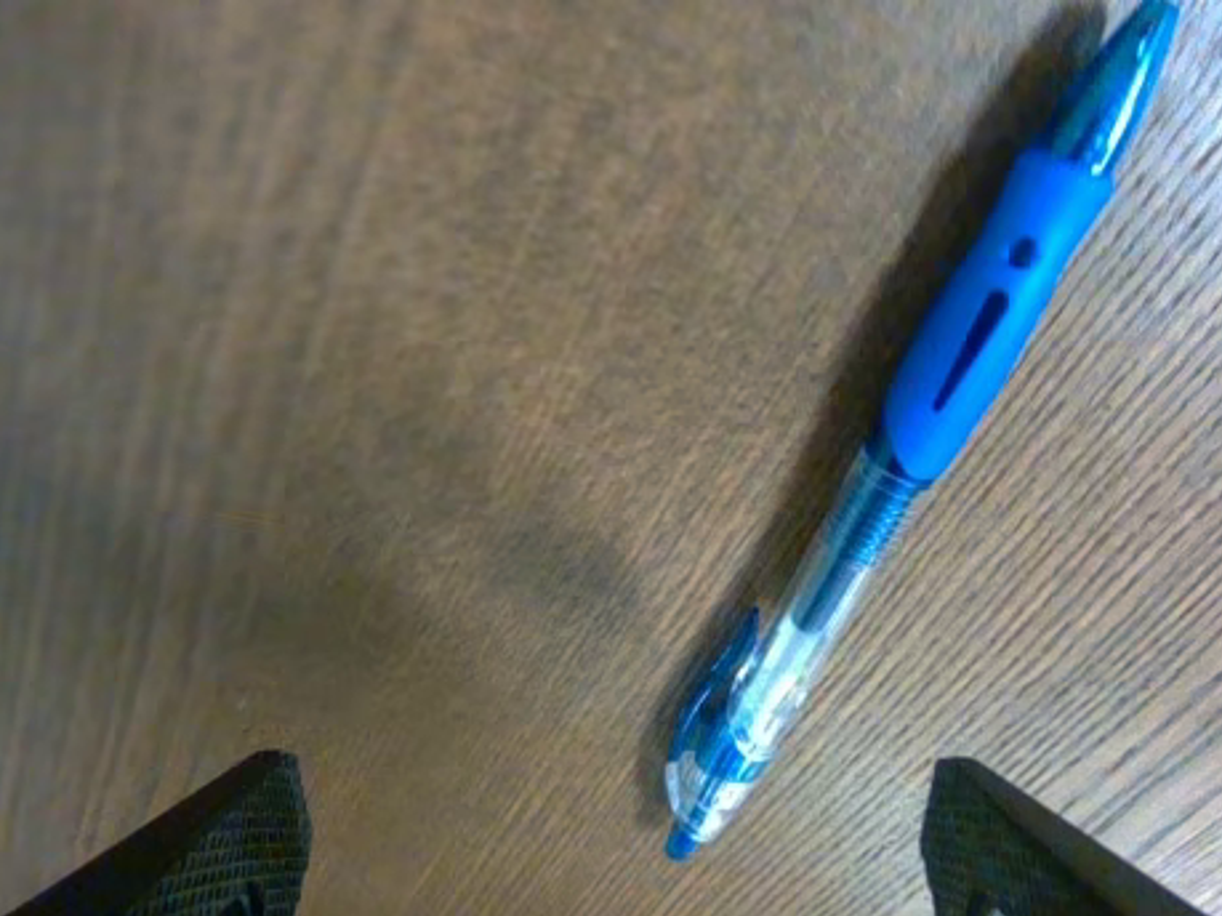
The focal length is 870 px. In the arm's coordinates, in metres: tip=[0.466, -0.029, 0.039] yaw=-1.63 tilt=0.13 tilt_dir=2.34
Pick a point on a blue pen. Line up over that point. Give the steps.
Blue pen: pixel (752, 690)
Spot straight below the gripper: (644, 551)
Gap right in the image: about 0.017 m
Gap up in the image: about -0.020 m
Image right, in the arm's axes = (cos(yaw), sin(yaw)) = (cos(-1.63), sin(-1.63)) = (-0.059, -0.998)
Image up, in the arm's axes = (-sin(yaw), cos(yaw)) = (0.998, -0.059)
Move = gap right * image right + gap up * image up = 0.017 * (-0.059, -0.998) + (-0.020) * (0.998, -0.059) = (-0.021, -0.016) m
Goal = tip + move = (0.466, -0.029) + (-0.021, -0.016) = (0.445, -0.045) m
Length of the move = sqrt((-0.021)^2 + (-0.016)^2) = 0.026 m
Already lined up (within 0.02 m)? 0.026 >= 0.02, so no
